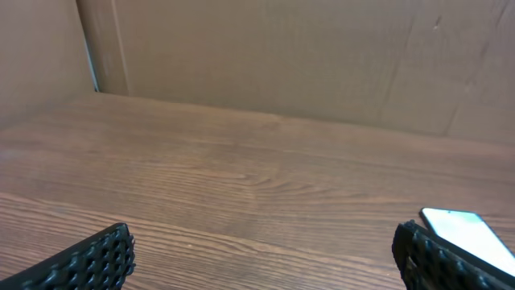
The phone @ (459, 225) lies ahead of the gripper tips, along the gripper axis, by 0.18 m.
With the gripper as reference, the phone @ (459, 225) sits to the right.
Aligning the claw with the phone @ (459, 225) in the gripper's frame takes 0.26 m right and 0.16 m down.
